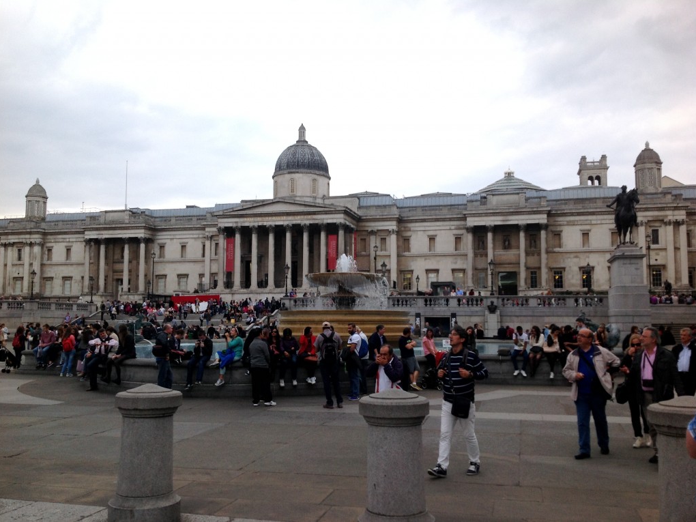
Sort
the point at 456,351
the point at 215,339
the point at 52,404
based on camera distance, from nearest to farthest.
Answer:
the point at 456,351, the point at 52,404, the point at 215,339

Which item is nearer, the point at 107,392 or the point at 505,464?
the point at 505,464

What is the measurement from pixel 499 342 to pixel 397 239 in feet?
166

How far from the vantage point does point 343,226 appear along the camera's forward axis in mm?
72500

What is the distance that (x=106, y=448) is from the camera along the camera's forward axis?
10234 millimetres

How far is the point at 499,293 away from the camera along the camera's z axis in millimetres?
71313

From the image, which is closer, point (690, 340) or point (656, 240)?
point (690, 340)

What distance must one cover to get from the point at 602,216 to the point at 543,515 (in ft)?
229

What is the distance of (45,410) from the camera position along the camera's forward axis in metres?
14.1

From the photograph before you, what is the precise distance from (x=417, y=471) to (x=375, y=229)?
70.9 metres

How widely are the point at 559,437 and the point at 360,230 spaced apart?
66444 millimetres

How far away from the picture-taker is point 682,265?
2702 inches

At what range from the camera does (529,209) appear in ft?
233

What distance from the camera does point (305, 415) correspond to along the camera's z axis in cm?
1316

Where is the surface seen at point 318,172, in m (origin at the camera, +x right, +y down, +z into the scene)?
(-3.64, -10.79, 78.50)

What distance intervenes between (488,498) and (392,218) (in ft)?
226

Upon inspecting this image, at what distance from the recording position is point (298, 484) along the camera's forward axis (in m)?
8.04

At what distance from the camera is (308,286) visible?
227ft

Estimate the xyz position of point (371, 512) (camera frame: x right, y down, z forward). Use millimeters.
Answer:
(216, 2316, 5891)

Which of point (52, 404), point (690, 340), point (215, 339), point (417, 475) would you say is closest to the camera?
point (417, 475)

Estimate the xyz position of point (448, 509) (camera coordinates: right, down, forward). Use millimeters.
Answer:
(1115, 2753, 7098)

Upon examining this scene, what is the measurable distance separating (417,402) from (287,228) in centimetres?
6801

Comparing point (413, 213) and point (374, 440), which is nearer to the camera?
point (374, 440)
